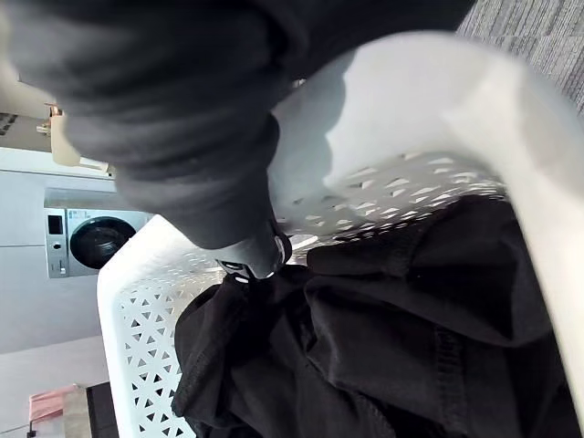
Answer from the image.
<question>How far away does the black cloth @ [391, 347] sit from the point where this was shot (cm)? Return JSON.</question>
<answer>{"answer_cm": 9.4}</answer>
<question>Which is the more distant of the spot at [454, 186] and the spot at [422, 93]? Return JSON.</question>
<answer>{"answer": "spot at [454, 186]"}</answer>
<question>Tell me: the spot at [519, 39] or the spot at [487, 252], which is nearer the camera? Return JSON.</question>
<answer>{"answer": "spot at [487, 252]"}</answer>
